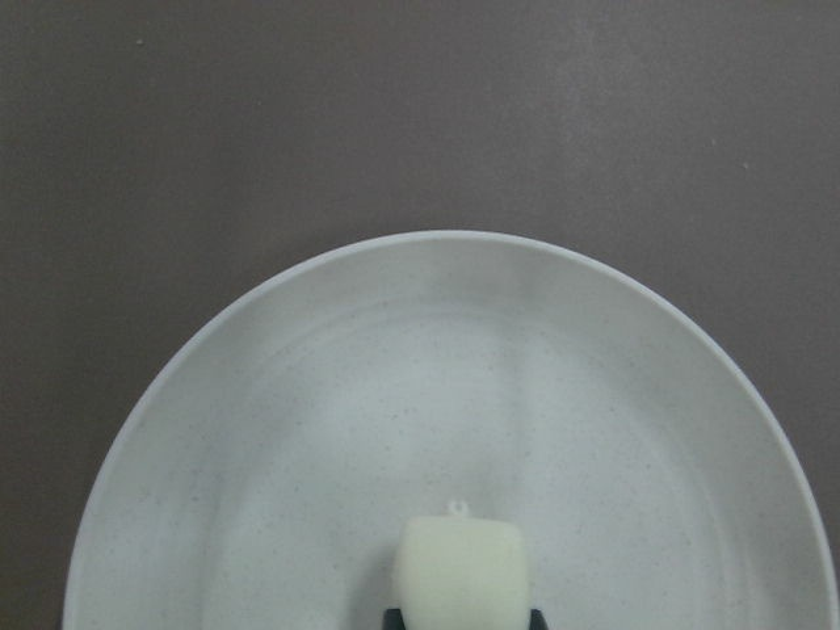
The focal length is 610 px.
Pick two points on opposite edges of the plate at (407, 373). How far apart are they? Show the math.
Physical size ≈ 18.0 cm
Edge pixels: (121, 431), (781, 431)
Apparent size = 781 - 121 = 660 px
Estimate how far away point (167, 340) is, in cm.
19.2
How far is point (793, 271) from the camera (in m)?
0.22
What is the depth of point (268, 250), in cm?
20.2
